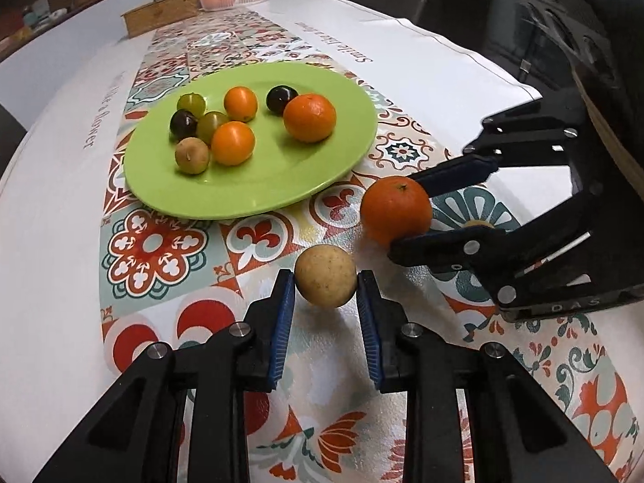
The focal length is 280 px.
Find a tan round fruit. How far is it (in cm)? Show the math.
Location: (324, 270)
Edges: (325, 244), (325, 307)
Size in the image = 307 - 244 = 63 px
Actual size ≈ 2.7 cm
Depth = focal length · actual size / size in the image = 280 · 2.7 / 63 = 12.0 cm
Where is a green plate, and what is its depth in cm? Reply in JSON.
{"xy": [284, 170], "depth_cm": 19.6}
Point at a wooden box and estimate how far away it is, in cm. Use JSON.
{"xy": [145, 18], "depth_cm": 60.7}
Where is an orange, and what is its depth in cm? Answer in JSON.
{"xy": [309, 114], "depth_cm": 19.3}
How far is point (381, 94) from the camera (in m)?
0.28
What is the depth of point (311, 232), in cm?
16.9
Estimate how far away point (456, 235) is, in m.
0.11
